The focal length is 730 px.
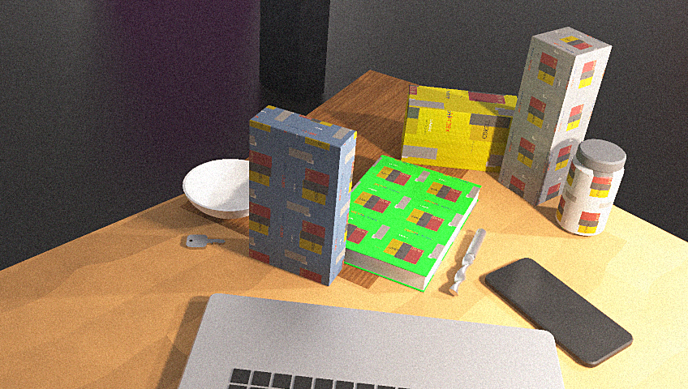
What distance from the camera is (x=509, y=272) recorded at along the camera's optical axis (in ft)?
2.708

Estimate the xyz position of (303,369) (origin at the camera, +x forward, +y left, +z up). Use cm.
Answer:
(68.1, 3.8, -16.2)

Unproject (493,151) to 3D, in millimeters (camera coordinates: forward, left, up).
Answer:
(994, -203, 59)

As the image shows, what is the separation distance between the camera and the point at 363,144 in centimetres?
104.9

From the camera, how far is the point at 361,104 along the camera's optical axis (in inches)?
45.32

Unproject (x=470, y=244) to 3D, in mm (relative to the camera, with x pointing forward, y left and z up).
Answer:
(859, -149, -58)

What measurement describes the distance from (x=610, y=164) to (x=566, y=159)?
0.328 feet

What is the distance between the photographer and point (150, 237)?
2.758 ft

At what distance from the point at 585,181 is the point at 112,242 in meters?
0.550

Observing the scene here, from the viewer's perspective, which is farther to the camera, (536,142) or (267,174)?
(536,142)

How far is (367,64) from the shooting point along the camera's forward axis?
2.870 m

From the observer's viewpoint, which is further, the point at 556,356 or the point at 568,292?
the point at 568,292

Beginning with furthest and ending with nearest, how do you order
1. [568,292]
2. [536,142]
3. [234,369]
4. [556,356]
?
[536,142] > [568,292] > [556,356] > [234,369]

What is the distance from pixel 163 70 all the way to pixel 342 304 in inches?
82.74

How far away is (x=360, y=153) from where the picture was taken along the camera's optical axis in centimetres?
102.8

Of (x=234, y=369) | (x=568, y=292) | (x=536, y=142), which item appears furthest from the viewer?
(x=536, y=142)

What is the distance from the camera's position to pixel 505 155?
38.09 inches

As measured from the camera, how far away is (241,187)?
92.7cm

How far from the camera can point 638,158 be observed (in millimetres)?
2424

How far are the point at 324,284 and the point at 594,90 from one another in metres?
0.408

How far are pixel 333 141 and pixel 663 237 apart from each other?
1.553ft

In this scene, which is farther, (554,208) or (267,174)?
(554,208)

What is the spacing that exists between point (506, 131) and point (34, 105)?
189.7 centimetres
